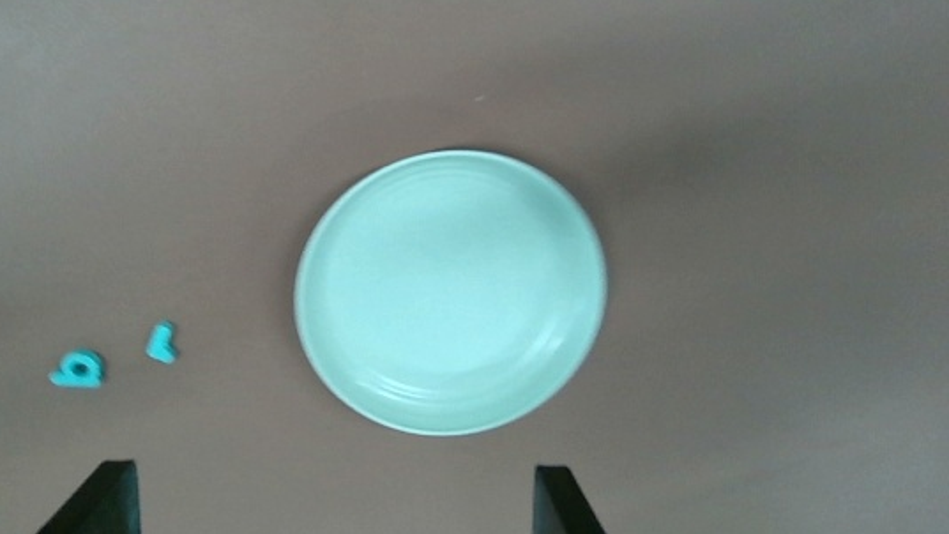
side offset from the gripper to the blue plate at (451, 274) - Right by 0.056 m.
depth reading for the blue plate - 0.458 m.
